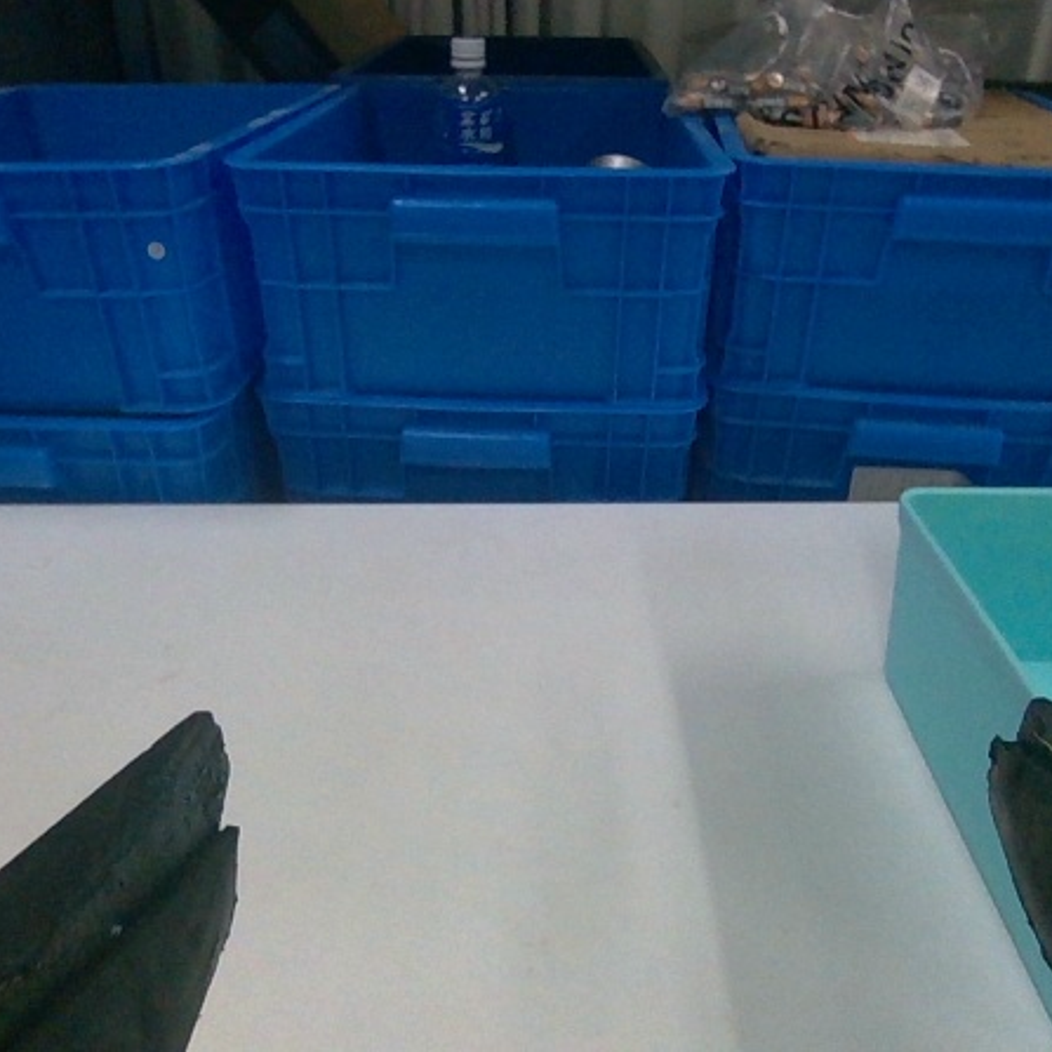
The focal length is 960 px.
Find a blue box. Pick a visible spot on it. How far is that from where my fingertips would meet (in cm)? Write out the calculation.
Where the fingertips would meet: pixel (625, 727), depth: about 10.0 cm
Blue box: pixel (547, 276), depth: about 61.0 cm
Forward = object depth - fingertip depth = 61.0 - 10.0 = 51.0 cm
Right of the fingertips: about -0.6 cm
Down from the fingertips: about -17.4 cm
Distance = sqrt(forward^2 + right^2 + down^2) = sqrt(51.0^2 + (-0.6)^2 + (-17.4)^2) = 53.9 cm
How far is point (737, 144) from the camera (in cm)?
65.9
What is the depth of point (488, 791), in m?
0.421
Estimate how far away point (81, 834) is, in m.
0.079
